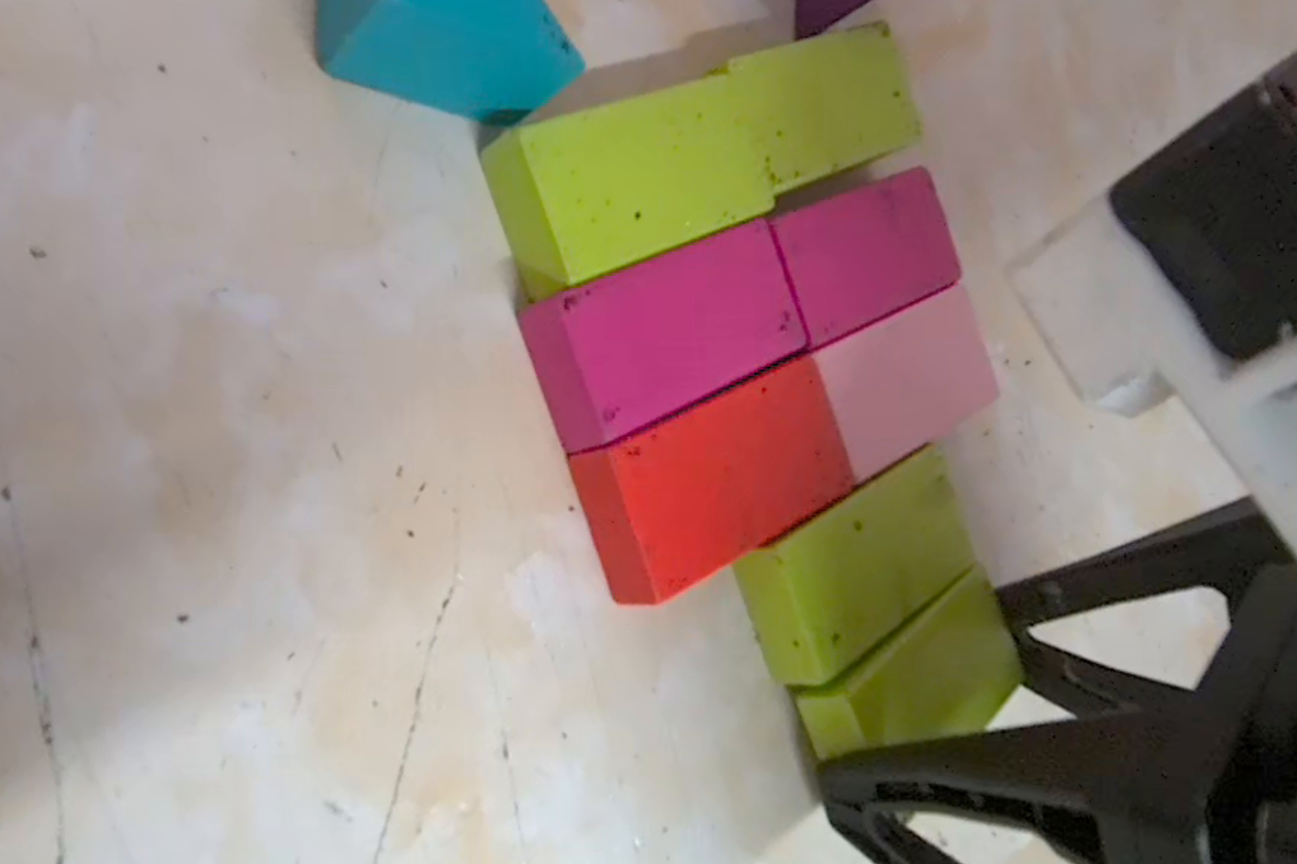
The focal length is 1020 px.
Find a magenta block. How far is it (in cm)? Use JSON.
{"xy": [649, 338], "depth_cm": 20.0}
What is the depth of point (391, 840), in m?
0.17
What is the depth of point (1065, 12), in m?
0.33
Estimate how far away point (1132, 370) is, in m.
0.15
